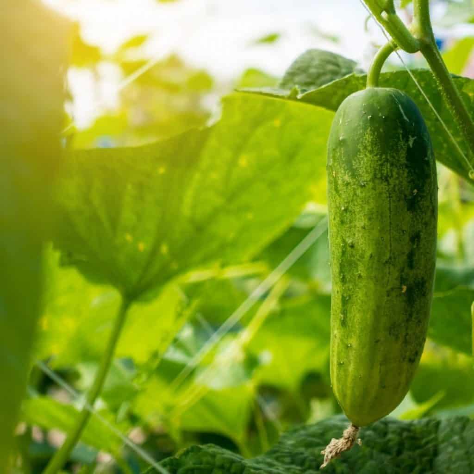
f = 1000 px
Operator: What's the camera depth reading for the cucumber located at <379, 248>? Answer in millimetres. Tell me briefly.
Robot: The depth of the cucumber located at <379, 248> is 359 millimeters.
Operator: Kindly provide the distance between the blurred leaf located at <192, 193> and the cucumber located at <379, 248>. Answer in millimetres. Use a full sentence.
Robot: The Euclidean distance from the blurred leaf located at <192, 193> to the cucumber located at <379, 248> measures 201 millimeters.
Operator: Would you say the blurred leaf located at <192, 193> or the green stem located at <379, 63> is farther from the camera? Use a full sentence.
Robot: Between the blurred leaf located at <192, 193> and the green stem located at <379, 63>, the more distant from the lens is the blurred leaf.
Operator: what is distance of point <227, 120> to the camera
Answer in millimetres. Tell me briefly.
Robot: The range from the camera to point <227, 120> is 530 millimeters.
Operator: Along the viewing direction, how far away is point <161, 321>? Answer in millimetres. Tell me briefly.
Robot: Measured from the camera, point <161, 321> is 711 millimeters away.
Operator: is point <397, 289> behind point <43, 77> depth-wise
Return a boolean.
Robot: True
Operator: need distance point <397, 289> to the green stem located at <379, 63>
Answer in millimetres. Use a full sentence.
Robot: The real-world distance between point <397, 289> and the green stem located at <379, 63> is approximately 89 millimeters.
